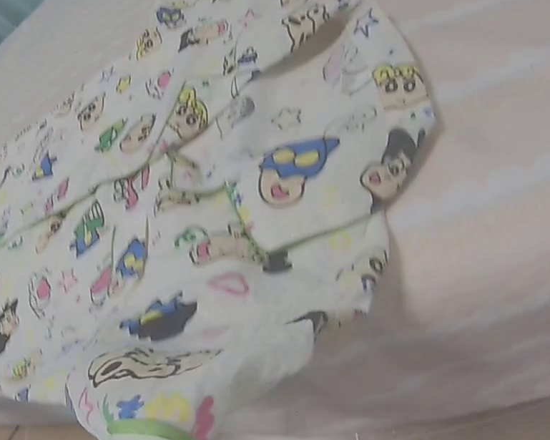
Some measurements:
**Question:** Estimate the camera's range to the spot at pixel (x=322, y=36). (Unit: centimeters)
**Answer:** 32.5 centimeters

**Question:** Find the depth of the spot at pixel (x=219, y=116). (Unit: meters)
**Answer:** 0.322 meters

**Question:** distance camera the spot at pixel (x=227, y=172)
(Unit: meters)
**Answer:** 0.266 meters

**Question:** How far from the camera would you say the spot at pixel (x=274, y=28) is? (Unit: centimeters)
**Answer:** 32.2 centimeters

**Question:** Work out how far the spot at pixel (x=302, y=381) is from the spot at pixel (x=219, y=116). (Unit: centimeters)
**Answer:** 22.3 centimeters

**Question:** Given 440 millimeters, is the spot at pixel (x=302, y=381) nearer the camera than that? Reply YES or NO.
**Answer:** YES

